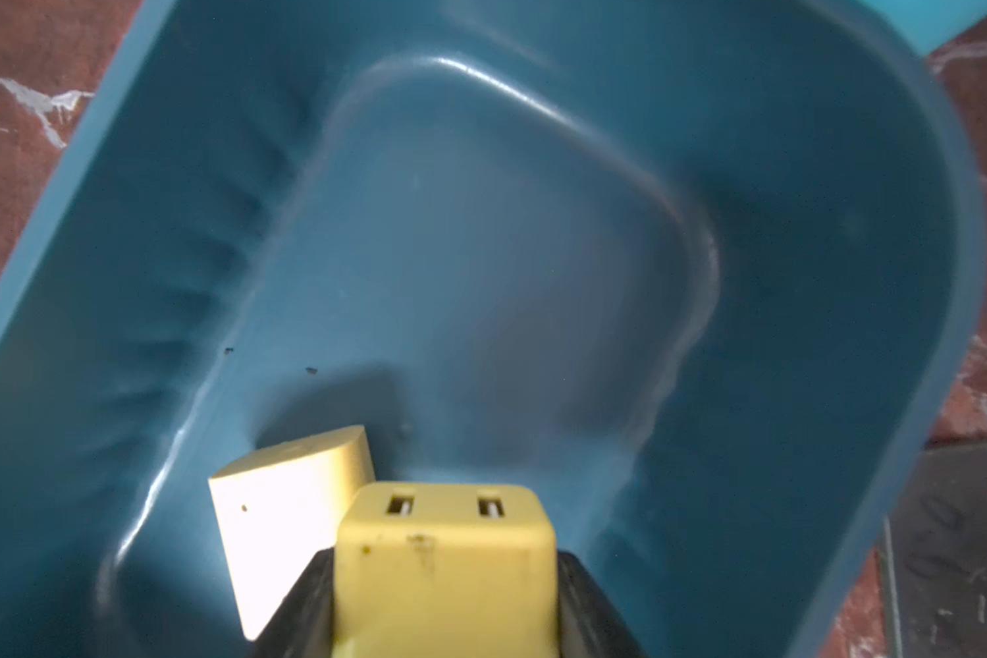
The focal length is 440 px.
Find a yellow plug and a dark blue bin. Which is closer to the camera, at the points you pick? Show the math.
Yellow plug: at (444, 583), depth ≈ 7.6 cm
Dark blue bin: at (536, 193), depth ≈ 14.5 cm
Compare the depths: 7.6 < 14.5
Closer: yellow plug
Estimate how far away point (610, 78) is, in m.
0.123
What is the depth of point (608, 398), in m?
0.145
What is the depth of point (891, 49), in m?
0.082
